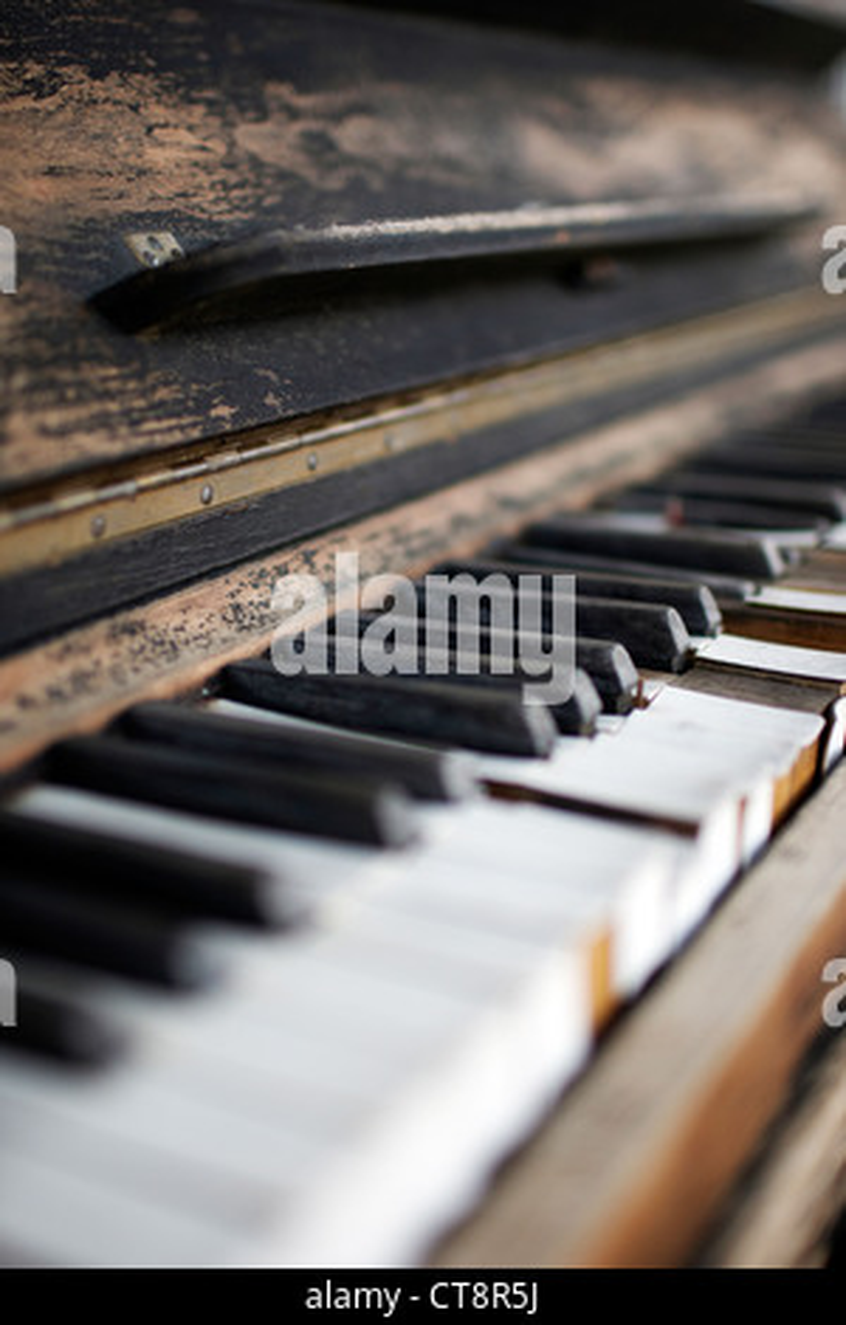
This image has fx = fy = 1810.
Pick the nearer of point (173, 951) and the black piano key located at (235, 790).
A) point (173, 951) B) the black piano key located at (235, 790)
A)
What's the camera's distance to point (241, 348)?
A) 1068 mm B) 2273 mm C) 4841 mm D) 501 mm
D)
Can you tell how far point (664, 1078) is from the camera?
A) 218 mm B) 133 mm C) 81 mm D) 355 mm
D)
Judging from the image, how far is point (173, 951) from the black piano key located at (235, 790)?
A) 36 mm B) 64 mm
B)
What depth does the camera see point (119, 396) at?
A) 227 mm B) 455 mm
B)
